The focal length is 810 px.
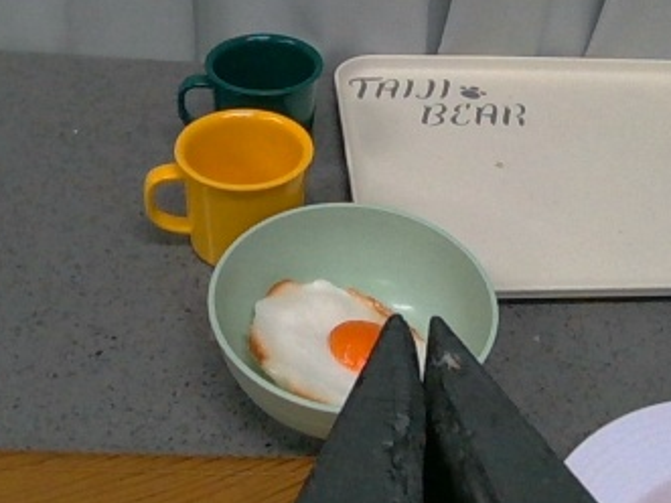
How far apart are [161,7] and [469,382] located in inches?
23.98

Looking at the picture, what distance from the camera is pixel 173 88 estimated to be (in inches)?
24.89

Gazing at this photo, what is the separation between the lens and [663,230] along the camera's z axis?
1.709ft

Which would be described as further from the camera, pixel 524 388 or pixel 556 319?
pixel 556 319

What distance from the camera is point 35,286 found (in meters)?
0.450

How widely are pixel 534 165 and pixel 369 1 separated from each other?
0.191m

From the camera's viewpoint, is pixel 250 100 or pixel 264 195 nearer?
pixel 264 195

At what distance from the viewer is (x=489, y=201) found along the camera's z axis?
0.533 metres

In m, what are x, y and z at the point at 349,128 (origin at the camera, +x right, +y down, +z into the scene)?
(0.010, -0.090, 0.591)

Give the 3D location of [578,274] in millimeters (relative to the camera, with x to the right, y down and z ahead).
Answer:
(144, 13, 484)

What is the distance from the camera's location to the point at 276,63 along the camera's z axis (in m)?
0.551

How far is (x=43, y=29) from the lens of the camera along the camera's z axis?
2.143 feet

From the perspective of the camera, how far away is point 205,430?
0.386m

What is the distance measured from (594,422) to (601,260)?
123mm

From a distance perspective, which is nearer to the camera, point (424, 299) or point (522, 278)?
point (424, 299)

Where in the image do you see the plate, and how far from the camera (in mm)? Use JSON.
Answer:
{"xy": [637, 479], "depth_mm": 348}

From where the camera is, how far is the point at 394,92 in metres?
0.634

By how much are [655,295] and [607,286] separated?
0.038 meters
